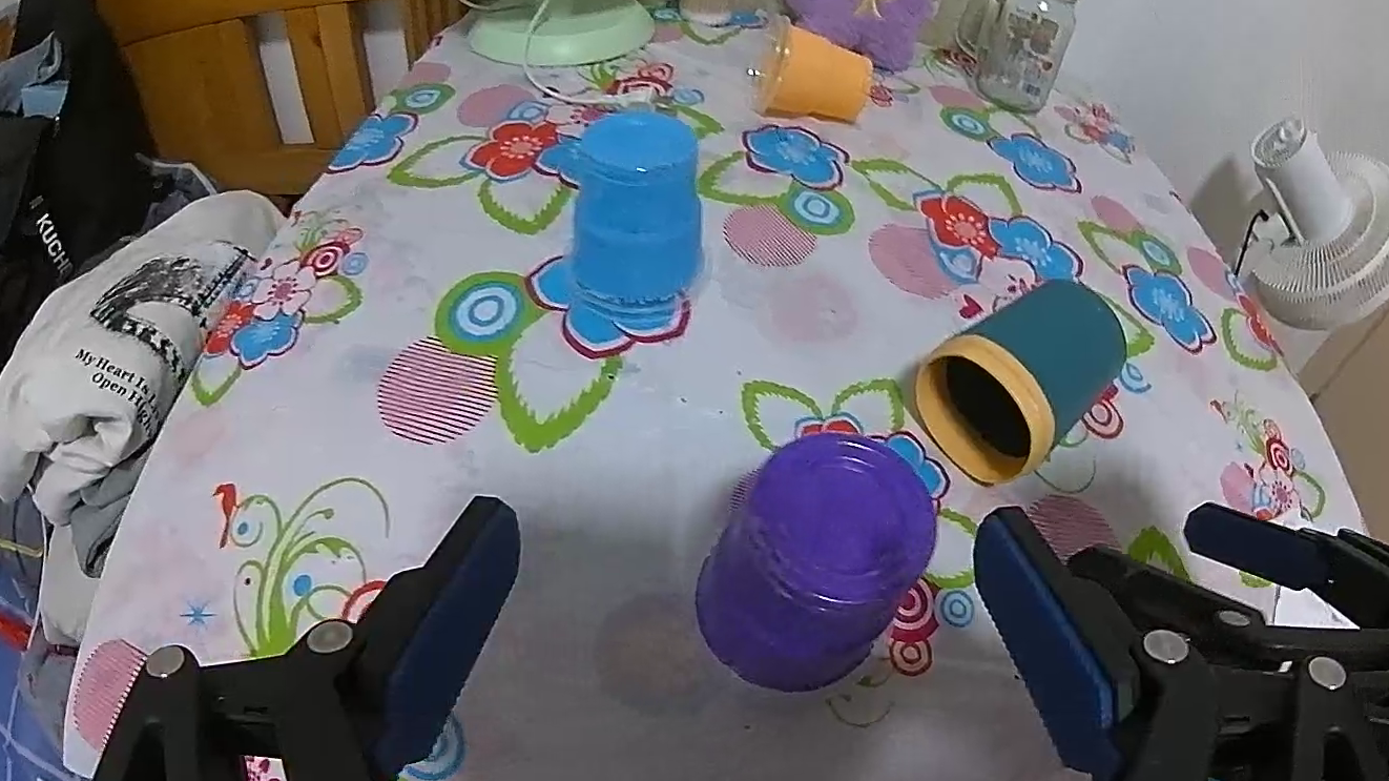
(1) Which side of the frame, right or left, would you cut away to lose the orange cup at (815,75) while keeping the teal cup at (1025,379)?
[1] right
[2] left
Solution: 2
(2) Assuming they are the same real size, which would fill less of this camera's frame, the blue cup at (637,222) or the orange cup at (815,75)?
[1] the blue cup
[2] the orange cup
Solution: 2
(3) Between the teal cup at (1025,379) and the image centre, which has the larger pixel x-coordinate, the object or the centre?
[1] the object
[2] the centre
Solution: 1
